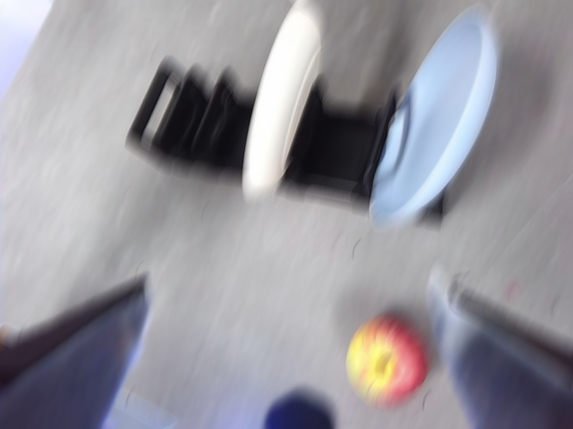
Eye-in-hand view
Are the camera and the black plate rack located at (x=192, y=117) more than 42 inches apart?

No

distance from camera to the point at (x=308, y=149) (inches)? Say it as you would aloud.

Twenty inches

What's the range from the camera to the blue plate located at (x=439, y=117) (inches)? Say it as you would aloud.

Sixteen inches

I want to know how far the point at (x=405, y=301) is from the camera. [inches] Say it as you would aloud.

Seventeen inches

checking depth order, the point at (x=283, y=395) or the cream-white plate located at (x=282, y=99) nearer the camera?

The cream-white plate located at (x=282, y=99)

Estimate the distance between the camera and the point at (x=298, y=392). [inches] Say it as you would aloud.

Seventeen inches

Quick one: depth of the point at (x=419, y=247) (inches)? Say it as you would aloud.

Seventeen inches

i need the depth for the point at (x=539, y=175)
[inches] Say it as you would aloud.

Sixteen inches

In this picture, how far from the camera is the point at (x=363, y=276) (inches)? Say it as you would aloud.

Eighteen inches

